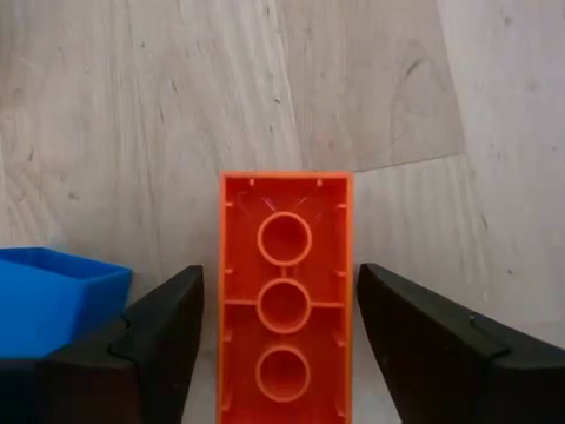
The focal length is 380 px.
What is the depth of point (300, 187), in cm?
9.9
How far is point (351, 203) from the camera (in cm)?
9.6
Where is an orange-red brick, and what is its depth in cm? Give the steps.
Position in the image: (285, 293)
Edge pixels: (219, 297), (352, 297)
Size in the image = 352 - 219 = 133 px
True size ≈ 3.3 cm
Distance = focal length * true size / size in the image = 380 * 3.3 / 133 = 9.4 cm
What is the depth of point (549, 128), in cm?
11.6
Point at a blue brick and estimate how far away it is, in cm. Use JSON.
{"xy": [24, 312], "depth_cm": 8.8}
